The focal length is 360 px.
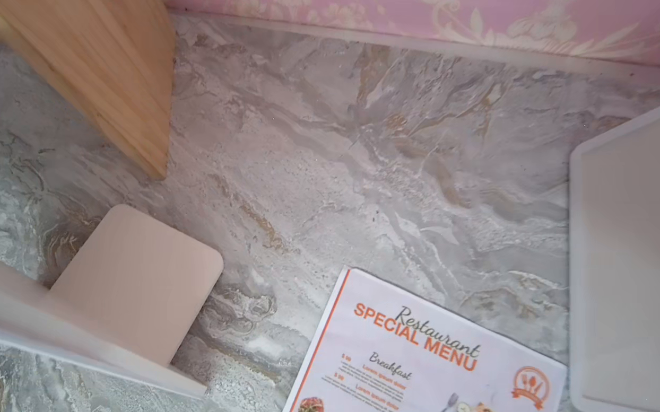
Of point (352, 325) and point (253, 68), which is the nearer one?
point (352, 325)

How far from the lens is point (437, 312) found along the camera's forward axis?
0.35 meters

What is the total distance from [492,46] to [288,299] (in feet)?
1.15

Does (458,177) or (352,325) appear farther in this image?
(458,177)

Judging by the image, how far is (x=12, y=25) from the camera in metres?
0.20

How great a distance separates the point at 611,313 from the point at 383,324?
177 mm

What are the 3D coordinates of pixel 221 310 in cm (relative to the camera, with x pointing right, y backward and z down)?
(-11.2, -34.7, 10.1)

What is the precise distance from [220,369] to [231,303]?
62mm

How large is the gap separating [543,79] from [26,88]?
63.0 centimetres

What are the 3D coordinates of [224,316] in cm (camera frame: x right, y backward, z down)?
(-10.9, -34.5, 10.5)

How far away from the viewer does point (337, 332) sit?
34.0 cm

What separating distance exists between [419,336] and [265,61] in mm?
339

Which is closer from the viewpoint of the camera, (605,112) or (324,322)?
(324,322)

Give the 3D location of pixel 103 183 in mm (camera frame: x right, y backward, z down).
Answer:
(-270, -392, -25)

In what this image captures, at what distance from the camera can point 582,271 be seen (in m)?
0.35

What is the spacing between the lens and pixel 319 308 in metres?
0.35

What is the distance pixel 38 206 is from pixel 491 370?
1.685ft

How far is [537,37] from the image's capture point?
0.45 metres

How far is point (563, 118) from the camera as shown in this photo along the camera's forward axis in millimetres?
422

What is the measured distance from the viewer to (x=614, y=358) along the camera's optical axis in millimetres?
307

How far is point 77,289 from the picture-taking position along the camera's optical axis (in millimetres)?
334

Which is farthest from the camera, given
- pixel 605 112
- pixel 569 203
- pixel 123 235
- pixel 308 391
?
pixel 605 112

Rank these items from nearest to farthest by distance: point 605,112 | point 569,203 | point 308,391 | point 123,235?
point 308,391 → point 123,235 → point 569,203 → point 605,112
